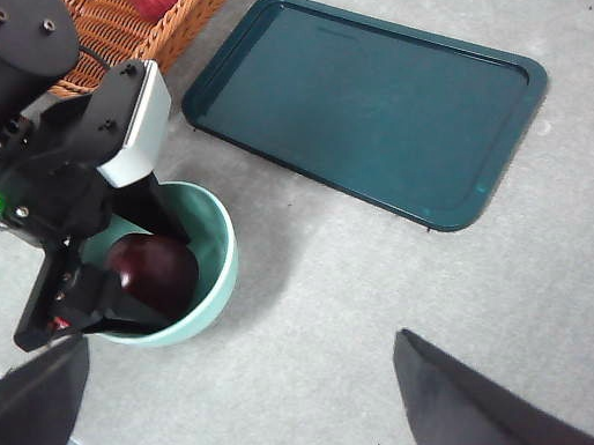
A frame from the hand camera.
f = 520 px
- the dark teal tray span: 27.5 cm
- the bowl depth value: 36.9 cm
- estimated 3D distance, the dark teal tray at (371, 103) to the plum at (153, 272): 23.3 cm
